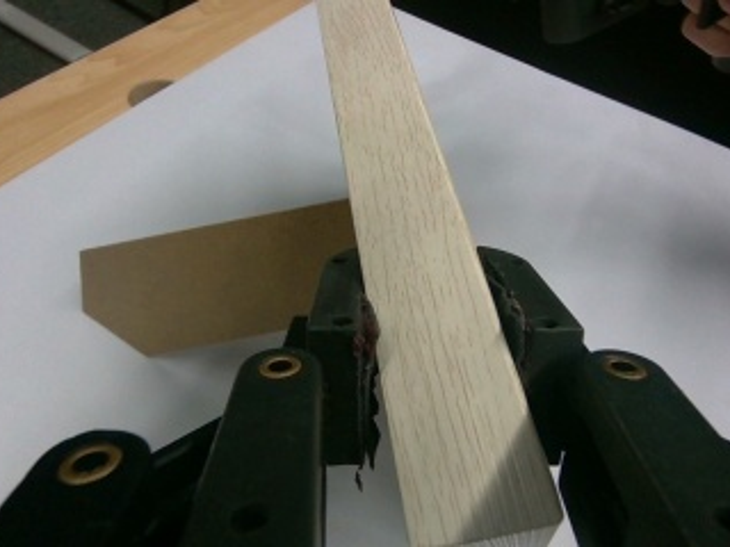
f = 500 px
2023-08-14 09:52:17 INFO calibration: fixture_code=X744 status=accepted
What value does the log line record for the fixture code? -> X744
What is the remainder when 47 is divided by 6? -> The remainder is 5.
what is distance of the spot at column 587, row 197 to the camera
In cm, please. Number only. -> 38.9
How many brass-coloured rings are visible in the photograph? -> There are three brass-coloured rings.
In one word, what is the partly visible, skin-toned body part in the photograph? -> Hand
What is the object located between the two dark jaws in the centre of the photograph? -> It is a long, pale bar with a wood-grain surface.
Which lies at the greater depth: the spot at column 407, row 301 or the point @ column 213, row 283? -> point @ column 213, row 283
